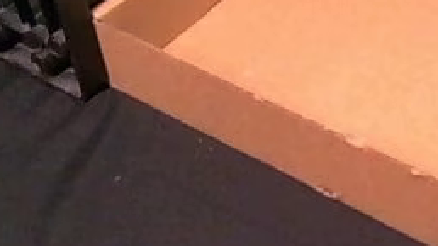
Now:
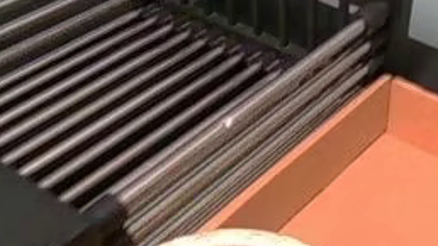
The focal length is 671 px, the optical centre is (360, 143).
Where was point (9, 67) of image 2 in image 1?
out of view
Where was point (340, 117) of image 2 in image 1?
out of view
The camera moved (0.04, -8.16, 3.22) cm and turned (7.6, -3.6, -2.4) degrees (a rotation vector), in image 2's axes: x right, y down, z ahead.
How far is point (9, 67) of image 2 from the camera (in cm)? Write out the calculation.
Same point in image 1: out of view, so can't triangulate
Depth by eye ≈ 41.6 cm
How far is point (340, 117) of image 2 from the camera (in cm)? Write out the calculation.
Same point in image 1: out of view, so can't triangulate
Depth by eye ≈ 35.0 cm
